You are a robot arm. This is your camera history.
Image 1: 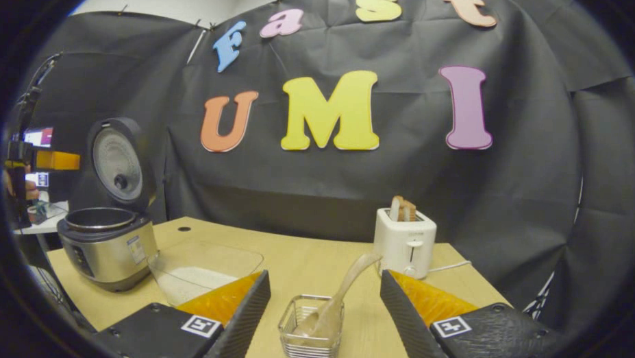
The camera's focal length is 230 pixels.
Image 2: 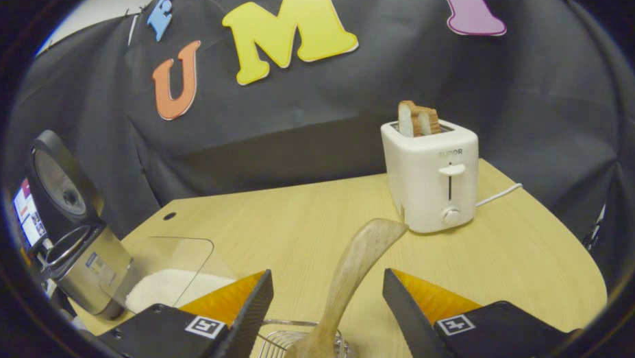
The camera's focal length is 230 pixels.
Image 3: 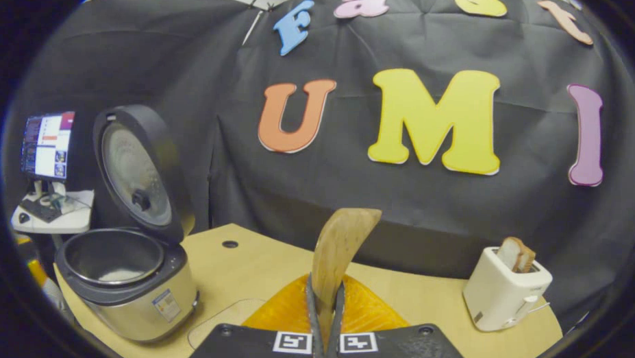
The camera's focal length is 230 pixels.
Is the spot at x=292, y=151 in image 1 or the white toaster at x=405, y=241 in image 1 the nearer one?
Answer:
the white toaster at x=405, y=241 in image 1
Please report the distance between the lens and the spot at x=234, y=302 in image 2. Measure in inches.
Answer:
3.7 inches
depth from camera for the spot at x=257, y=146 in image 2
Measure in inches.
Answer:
25.0 inches
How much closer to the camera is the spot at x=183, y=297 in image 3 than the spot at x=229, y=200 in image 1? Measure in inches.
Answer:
26.6 inches
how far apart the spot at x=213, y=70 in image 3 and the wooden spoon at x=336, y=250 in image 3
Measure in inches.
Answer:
48.4 inches
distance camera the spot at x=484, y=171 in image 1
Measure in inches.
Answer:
21.7 inches
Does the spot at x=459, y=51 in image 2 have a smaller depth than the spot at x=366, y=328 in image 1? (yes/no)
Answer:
no
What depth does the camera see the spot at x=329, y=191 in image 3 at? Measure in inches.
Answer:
27.6 inches
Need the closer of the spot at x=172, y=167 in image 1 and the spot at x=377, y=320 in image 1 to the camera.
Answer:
the spot at x=377, y=320 in image 1
